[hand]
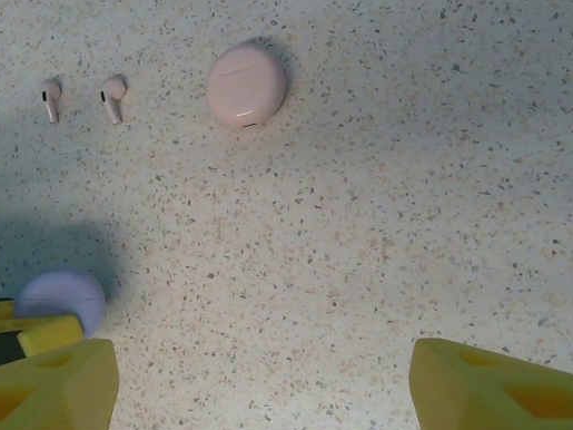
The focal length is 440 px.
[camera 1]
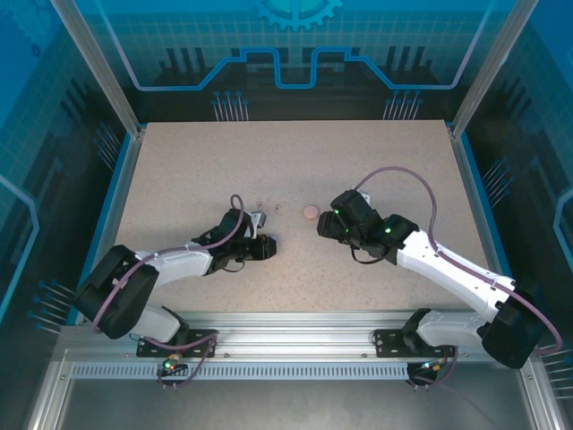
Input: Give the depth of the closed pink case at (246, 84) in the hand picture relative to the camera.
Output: about 25.2 cm
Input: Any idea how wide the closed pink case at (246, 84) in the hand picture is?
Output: about 4.8 cm
